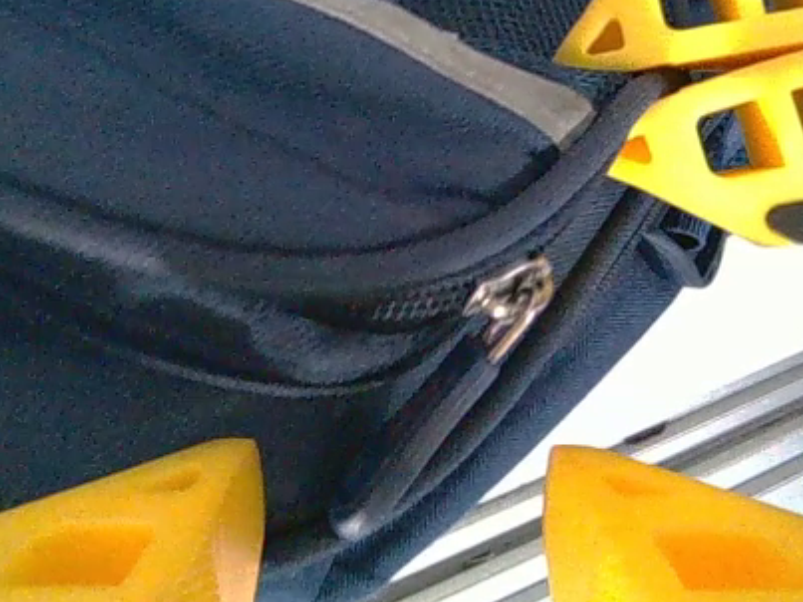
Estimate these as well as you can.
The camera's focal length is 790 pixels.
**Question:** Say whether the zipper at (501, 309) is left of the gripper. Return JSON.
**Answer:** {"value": false}

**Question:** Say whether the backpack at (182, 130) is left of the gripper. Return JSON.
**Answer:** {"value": true}

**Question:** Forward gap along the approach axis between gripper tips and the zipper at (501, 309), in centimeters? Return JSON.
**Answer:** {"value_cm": 1.6}

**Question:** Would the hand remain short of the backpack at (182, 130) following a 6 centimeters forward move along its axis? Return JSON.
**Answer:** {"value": false}

